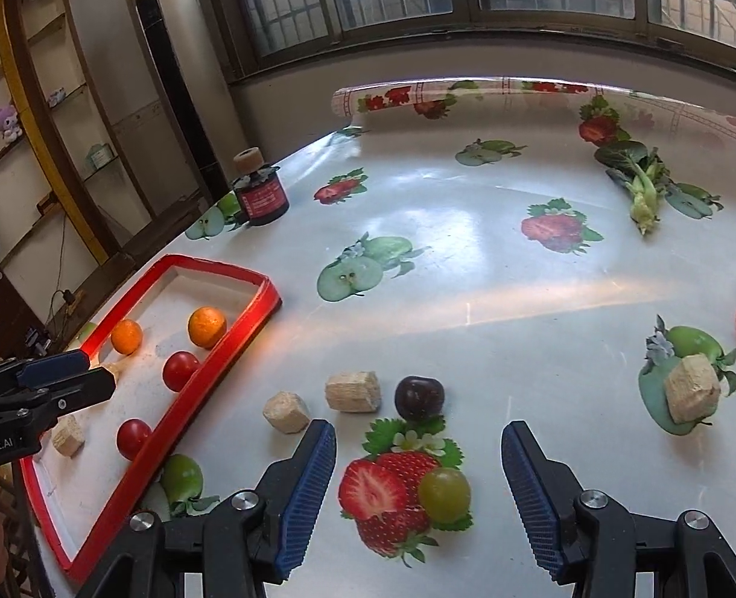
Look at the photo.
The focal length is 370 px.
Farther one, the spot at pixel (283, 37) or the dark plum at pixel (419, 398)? The spot at pixel (283, 37) is farther.
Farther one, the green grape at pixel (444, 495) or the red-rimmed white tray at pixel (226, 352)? The red-rimmed white tray is farther.
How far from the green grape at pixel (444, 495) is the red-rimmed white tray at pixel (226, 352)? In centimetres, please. Around 18.9 centimetres, point to point.
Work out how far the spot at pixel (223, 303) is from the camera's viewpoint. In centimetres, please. That's 33.9 centimetres.
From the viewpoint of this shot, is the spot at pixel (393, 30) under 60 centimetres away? no
